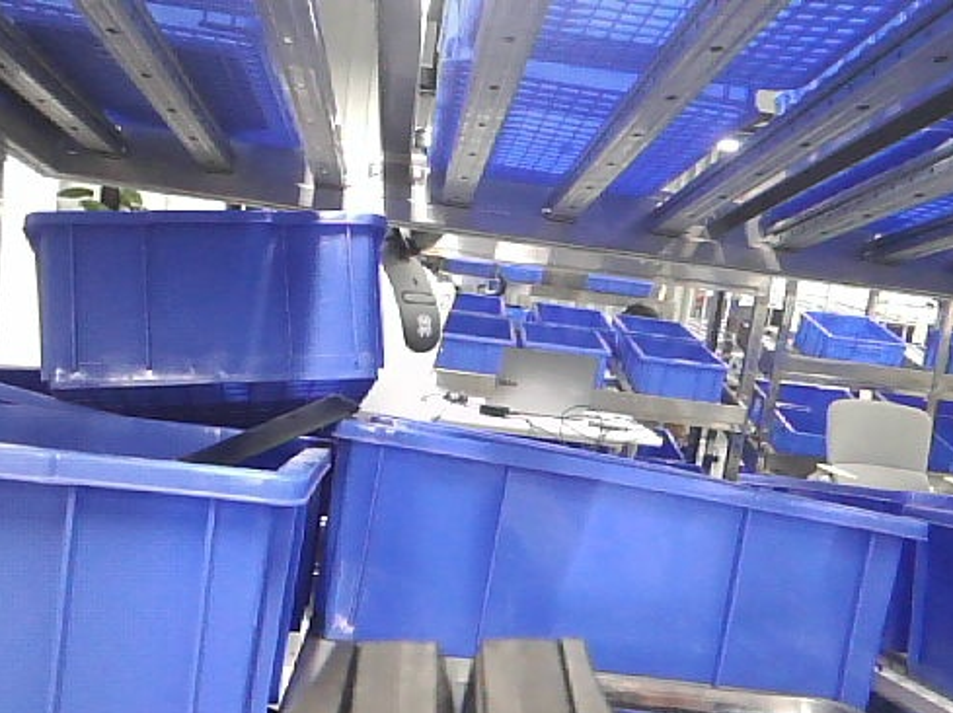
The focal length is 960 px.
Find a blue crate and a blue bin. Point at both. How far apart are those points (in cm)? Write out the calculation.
Blue crate: at (669, 565), depth ≈ 76.1 cm
Blue bin: at (254, 306), depth ≈ 97.3 cm
Gap across the image ≈ 43.9 cm
Depth gap = 97.3 - 76.1 = 21.2 cm
Straight-line distance = √(gap across the image² + depth gap²) = √(43.9² + 21.2²) = 48.8 cm
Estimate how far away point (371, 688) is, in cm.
10.3
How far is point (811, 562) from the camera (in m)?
0.770
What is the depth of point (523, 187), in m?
1.287
